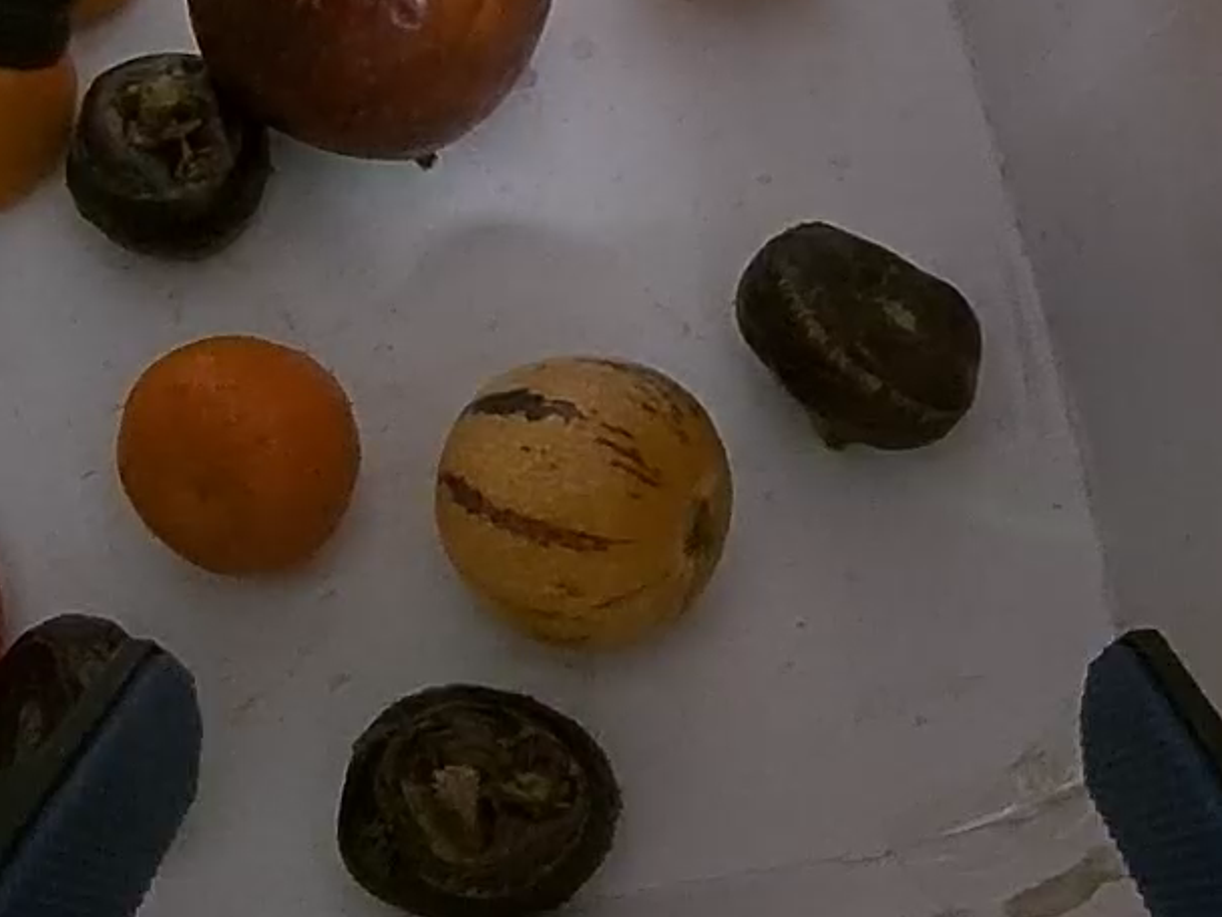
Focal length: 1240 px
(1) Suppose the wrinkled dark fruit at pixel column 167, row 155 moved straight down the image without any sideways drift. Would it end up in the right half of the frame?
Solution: No.
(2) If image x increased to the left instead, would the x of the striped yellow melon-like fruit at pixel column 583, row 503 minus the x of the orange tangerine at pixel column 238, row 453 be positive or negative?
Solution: Negative.
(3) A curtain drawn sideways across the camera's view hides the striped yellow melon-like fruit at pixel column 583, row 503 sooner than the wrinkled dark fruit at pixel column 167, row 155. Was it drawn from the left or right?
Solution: Right.
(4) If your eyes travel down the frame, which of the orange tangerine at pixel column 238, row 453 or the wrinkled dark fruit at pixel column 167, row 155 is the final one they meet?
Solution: The orange tangerine.
